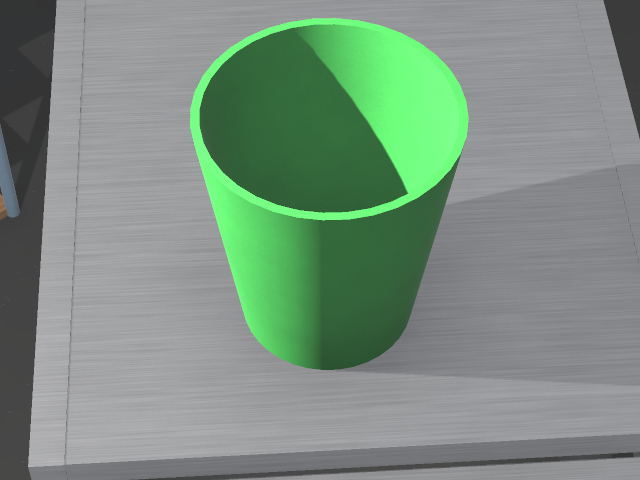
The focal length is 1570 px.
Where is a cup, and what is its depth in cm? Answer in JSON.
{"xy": [328, 153], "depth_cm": 57.3}
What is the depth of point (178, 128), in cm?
64.0
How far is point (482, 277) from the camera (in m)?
0.592
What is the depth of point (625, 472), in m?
0.555
